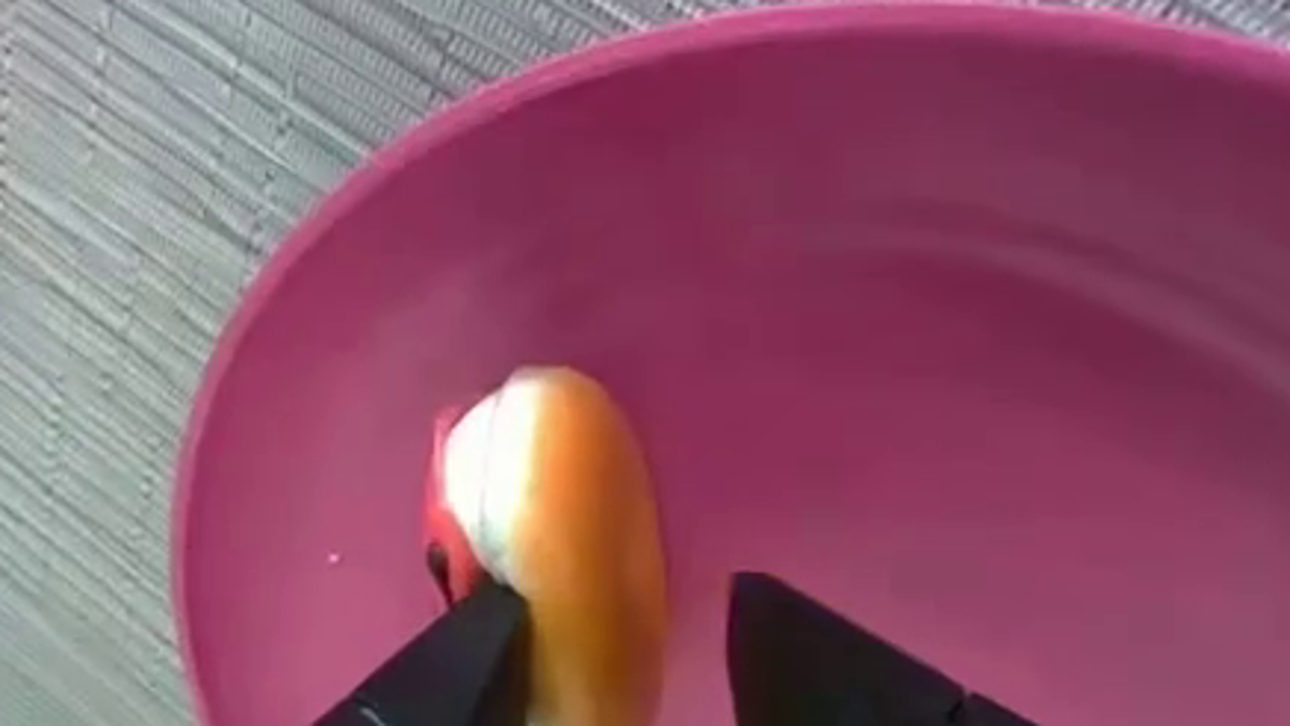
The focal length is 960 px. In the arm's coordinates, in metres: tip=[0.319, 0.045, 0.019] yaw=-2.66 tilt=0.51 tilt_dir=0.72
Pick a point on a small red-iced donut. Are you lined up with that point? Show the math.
Small red-iced donut: pixel (559, 574)
Where the gripper would land: (651, 631)
Error right in the image ≈ -0.006 m
Error up in the image ≈ 0.013 m
Image right, in the arm's axes = (cos(yaw), sin(yaw)) = (cos(-2.66), sin(-2.66)) = (-0.886, -0.463)
Image up, in the arm's axes = (-sin(yaw), cos(yaw)) = (0.463, -0.886)
Move = error right * image right + error up * image up = -0.006 * (-0.886, -0.463) + 0.013 * (0.463, -0.886) = (0.011, -0.009) m
New position = tip + move = (0.319, 0.045) + (0.011, -0.009) = (0.330, 0.036) m
Distance to move = sqrt(0.011^2 + (-0.009)^2) = 0.014 m
Lined up (within 0.02 m)? 0.014 < 0.02, so yes
